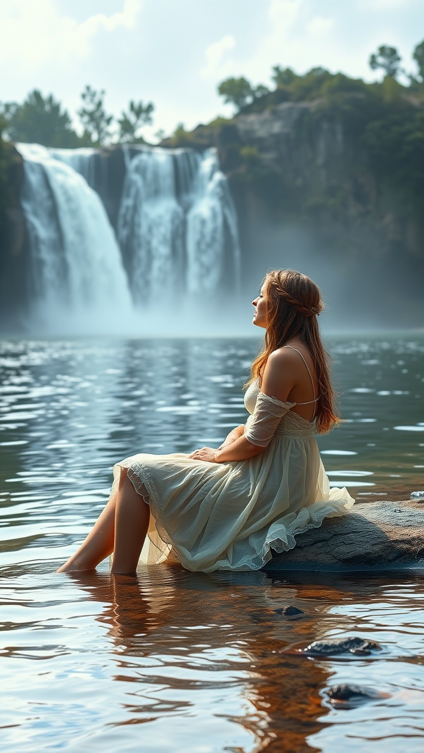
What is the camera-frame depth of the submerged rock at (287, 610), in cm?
402.3
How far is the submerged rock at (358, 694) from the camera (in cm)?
297.9
